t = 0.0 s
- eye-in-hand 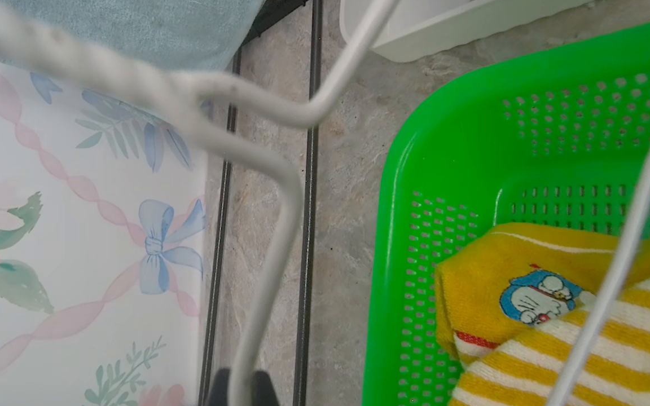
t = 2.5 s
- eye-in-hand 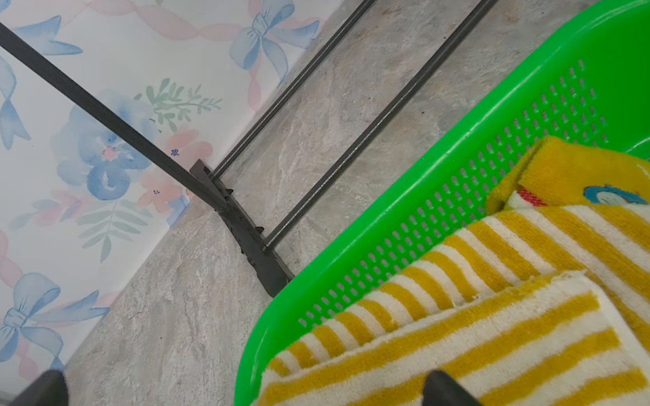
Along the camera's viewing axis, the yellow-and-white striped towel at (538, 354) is 19 cm out.
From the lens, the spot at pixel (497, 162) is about 28 cm away.
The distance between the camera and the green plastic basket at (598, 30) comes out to 26 cm.
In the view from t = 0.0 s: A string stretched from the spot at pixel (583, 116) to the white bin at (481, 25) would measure 12 cm.
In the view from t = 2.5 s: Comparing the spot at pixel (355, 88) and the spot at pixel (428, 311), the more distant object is the spot at pixel (355, 88).
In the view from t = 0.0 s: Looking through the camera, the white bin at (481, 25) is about 32 cm away.
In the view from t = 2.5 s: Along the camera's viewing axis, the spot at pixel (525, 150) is 28 cm out.
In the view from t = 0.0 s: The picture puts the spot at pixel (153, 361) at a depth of 55 cm.
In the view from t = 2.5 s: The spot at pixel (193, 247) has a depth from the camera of 52 cm.
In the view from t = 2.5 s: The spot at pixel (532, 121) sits 27 cm from the camera.
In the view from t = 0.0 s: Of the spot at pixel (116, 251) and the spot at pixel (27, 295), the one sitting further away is the spot at pixel (116, 251).
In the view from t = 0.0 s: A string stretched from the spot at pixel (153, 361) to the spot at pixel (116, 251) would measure 16 cm.
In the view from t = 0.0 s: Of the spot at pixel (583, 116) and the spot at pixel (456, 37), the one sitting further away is the spot at pixel (456, 37).
